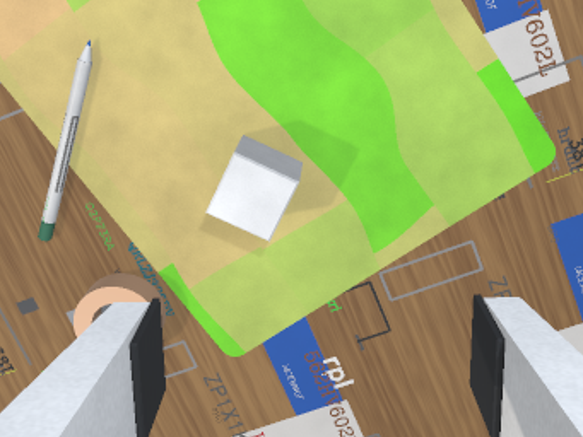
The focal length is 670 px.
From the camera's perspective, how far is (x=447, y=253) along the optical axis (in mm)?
437

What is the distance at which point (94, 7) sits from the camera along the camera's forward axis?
39.1 cm

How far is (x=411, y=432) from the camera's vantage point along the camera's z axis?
489mm

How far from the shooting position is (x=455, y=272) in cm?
44.1

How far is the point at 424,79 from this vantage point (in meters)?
0.395

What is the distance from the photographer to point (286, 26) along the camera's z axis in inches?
15.28
